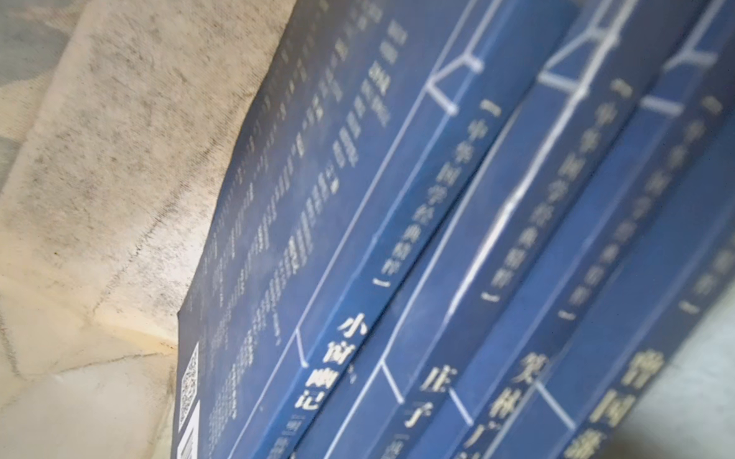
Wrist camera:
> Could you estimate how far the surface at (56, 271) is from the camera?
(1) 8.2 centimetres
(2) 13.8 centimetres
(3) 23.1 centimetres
(3) 23.1 centimetres
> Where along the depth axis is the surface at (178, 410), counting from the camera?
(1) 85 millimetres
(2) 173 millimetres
(2) 173 millimetres
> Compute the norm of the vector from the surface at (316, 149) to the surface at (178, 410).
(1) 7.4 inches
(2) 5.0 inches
(2) 5.0 inches
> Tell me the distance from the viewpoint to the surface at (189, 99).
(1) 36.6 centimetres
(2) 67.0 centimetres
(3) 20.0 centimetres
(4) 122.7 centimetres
(3) 20.0 centimetres
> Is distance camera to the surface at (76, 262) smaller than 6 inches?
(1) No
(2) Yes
(1) No
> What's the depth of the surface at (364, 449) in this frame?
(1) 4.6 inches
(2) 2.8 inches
(2) 2.8 inches
